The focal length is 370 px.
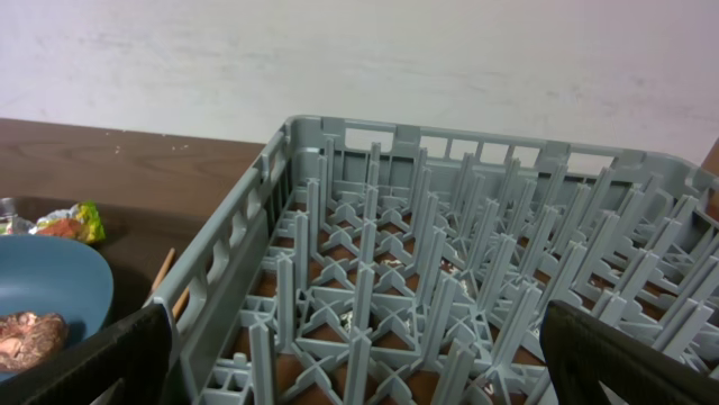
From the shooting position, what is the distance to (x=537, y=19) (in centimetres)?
50.3

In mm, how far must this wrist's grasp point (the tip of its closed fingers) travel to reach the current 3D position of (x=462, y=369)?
120

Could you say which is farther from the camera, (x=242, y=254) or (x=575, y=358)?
(x=242, y=254)

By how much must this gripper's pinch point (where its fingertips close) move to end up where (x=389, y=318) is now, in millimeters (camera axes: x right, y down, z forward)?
(26, 58, 192)

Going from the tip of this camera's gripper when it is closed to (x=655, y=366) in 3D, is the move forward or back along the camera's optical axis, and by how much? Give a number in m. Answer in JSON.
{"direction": "back", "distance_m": 0.032}

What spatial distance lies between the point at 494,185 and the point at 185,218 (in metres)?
0.376

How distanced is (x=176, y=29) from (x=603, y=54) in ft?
2.052

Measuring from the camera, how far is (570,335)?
83mm

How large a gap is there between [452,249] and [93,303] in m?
0.313

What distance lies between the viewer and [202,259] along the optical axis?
0.743 ft

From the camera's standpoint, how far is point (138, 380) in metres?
0.080

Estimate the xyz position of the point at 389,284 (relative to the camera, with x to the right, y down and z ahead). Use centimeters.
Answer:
(3.0, 7.6, 33.2)

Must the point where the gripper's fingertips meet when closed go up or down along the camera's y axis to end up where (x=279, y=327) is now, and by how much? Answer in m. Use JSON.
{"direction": "down", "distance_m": 0.056}

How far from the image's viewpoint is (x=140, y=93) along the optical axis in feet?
1.936

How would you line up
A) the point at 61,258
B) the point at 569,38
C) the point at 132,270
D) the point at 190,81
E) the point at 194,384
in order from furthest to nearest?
the point at 190,81, the point at 569,38, the point at 132,270, the point at 61,258, the point at 194,384

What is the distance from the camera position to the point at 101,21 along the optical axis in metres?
0.543

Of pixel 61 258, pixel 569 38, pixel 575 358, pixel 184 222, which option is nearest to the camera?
pixel 575 358

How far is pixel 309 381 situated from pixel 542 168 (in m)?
0.373

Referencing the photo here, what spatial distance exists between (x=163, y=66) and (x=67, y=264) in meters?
0.390

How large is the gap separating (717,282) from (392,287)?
26.3 centimetres

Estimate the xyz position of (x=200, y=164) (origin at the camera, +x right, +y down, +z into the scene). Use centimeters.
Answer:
(-22.9, -5.3, 53.5)

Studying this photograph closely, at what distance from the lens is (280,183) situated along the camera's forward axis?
0.408 m

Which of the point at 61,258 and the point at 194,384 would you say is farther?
the point at 61,258

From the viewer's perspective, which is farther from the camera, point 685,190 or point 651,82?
point 651,82

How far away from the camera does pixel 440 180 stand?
47.3 cm

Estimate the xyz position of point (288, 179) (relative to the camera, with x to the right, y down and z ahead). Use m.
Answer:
(-0.082, -0.026, 0.442)

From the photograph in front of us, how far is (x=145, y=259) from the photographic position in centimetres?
34.7
